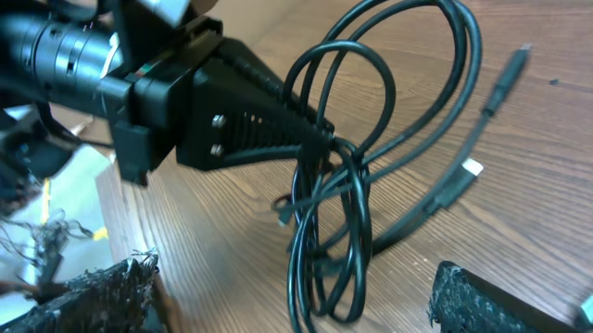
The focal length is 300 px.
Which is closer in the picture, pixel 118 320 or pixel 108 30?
pixel 118 320

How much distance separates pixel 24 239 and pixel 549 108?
3.360 meters

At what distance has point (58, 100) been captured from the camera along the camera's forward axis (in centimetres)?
15.8

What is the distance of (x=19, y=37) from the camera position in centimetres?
14.8

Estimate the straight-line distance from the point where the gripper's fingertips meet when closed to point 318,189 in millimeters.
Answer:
80

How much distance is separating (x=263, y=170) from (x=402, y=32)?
15.15 inches

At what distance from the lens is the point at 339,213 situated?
0.399 metres

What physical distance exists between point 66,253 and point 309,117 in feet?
8.586

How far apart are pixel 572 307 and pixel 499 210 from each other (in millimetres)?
99

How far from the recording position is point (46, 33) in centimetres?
14.8

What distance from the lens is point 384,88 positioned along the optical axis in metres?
0.509

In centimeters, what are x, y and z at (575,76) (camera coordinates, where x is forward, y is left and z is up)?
(37.8, -35.6, 11.2)

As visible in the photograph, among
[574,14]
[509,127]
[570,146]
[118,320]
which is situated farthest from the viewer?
[574,14]

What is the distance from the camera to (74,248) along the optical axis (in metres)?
2.113

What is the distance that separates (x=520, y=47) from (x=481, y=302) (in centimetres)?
51.5

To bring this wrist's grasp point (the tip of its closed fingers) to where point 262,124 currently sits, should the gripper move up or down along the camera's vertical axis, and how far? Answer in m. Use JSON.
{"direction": "up", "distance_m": 0.056}

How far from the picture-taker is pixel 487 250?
0.301 metres

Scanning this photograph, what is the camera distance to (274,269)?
1.272 feet

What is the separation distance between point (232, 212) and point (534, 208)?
0.388 m

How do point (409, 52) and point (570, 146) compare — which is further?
point (409, 52)

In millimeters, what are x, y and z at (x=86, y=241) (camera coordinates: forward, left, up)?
(2095, 1459, -542)

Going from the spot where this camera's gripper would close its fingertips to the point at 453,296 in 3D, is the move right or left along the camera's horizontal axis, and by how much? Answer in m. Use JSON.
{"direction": "right", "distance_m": 0.045}

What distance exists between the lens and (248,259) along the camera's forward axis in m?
0.413

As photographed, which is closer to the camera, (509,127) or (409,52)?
(509,127)

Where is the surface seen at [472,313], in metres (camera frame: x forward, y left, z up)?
(0.076, -0.045, -0.038)

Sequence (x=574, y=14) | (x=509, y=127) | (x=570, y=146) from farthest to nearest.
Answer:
(x=574, y=14)
(x=509, y=127)
(x=570, y=146)

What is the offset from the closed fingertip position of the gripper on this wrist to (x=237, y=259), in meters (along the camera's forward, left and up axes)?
(0.326, 0.079, -0.098)
